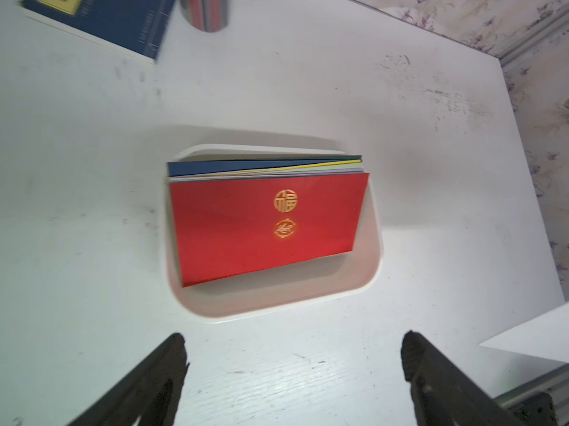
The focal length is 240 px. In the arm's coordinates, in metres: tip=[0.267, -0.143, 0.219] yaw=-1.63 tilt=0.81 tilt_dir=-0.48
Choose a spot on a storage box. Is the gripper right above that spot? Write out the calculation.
Storage box: pixel (371, 258)
Going straight down, the gripper lands at: (232, 299)
Error right in the image ≈ 0.166 m
Error up in the image ≈ 0.045 m
Image right, in the arm's axes = (cos(yaw), sin(yaw)) = (cos(-1.63), sin(-1.63)) = (-0.059, -0.998)
Image up, in the arm's axes = (-sin(yaw), cos(yaw)) = (0.998, -0.059)
Move = error right · image right + error up · image up = 0.166 · (-0.059, -0.998) + 0.045 · (0.998, -0.059) = (0.035, -0.168) m
Target = tip + move = (0.267, -0.143) + (0.035, -0.168) = (0.302, -0.311) m
Length of the move = √(0.035² + (-0.168)²) = 0.172 m
Lined up (within 0.02 m)? 0.172 ≥ 0.02, so no
